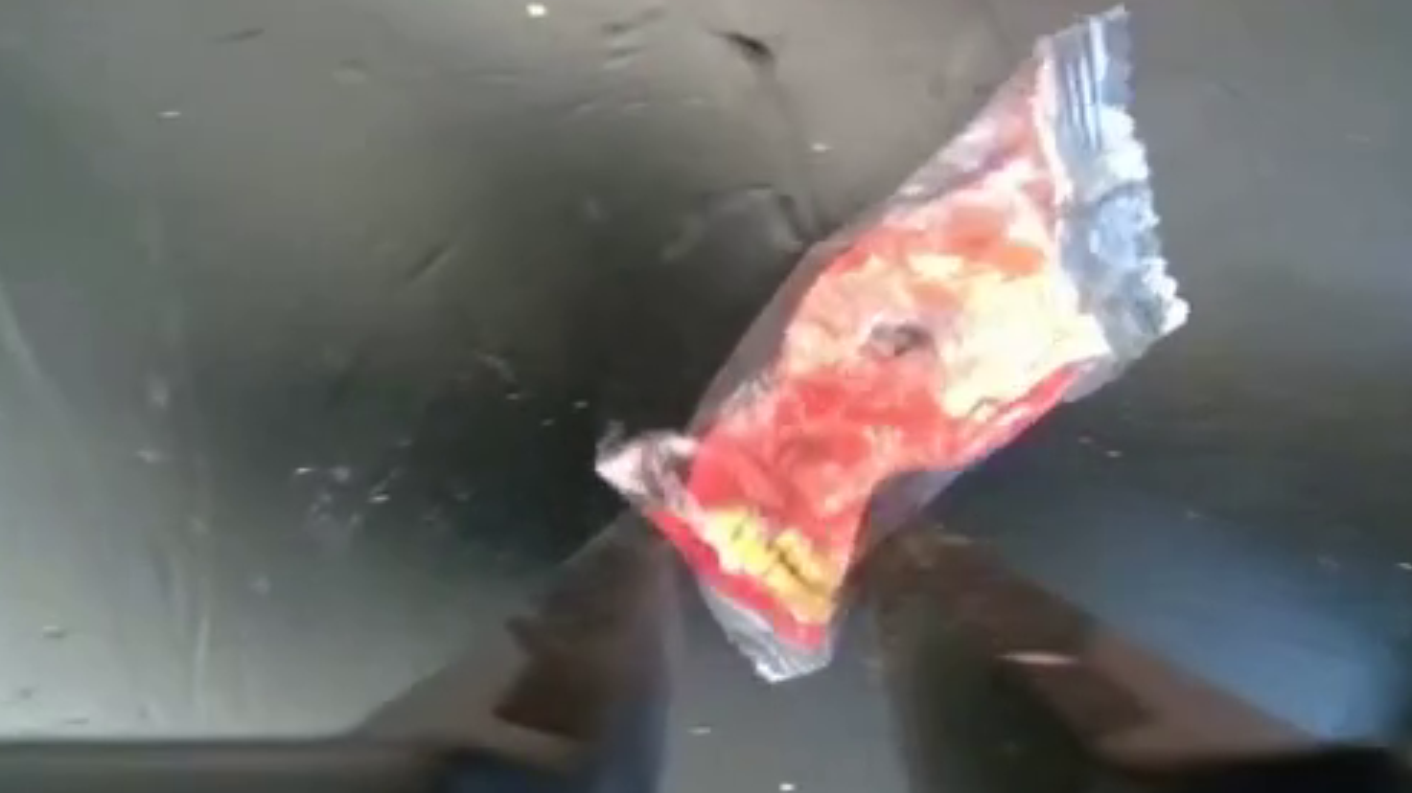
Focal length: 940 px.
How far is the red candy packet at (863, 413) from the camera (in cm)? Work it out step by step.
Real span ≈ 6.3 cm
Opposite edges: (696, 574), (1140, 149)
Apparent span = sqrt((1140 - 696)^2 + (574 - 149)^2) = 615 px
Depth = focal length * real span / apparent span = 940 * 6.3 / 615 = 9.6 cm
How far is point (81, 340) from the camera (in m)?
0.093
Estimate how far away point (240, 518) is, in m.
0.097
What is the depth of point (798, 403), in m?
0.089
